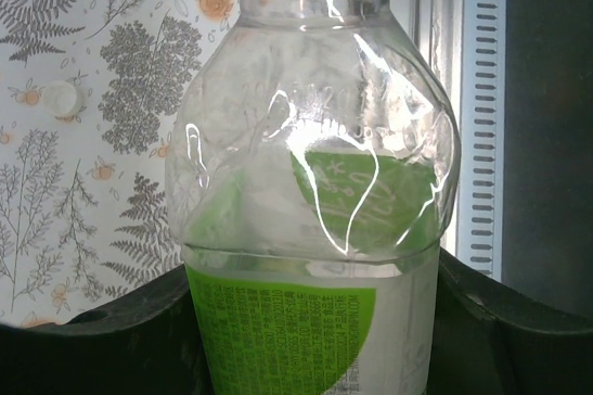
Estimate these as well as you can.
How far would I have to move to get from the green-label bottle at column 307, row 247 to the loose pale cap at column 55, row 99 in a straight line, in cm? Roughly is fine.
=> Somewhere around 39 cm.
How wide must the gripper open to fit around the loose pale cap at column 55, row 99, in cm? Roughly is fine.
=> Maybe 4 cm.
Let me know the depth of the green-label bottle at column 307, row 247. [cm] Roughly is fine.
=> Depth: 7 cm.
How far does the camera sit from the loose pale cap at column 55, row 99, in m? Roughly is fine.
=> Close to 0.37 m.
